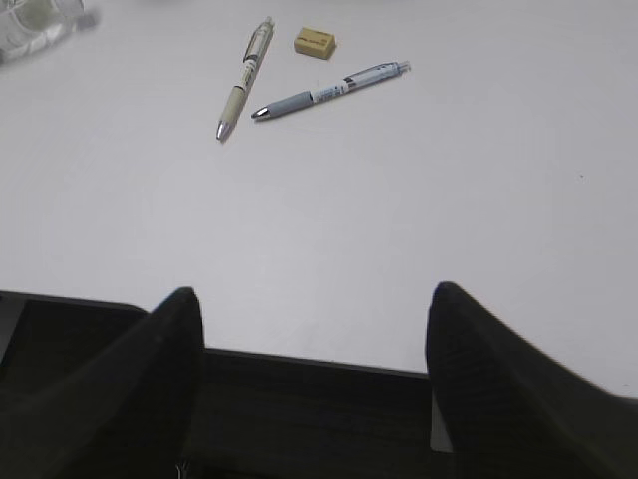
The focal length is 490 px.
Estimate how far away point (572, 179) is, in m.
0.365
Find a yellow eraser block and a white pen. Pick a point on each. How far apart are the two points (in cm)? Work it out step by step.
Yellow eraser block: at (311, 42), depth ≈ 44.0 cm
White pen: at (382, 72), depth ≈ 42.1 cm
Offset in the image plane ≈ 6.9 cm
Depth offset = 44.0 − 42.1 = 1.9 cm
Straight-line distance = √(offset in the image plane² + depth offset²) = √(6.9² + 1.9²) = 7.2 cm
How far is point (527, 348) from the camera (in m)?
0.088
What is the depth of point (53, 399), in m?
0.074
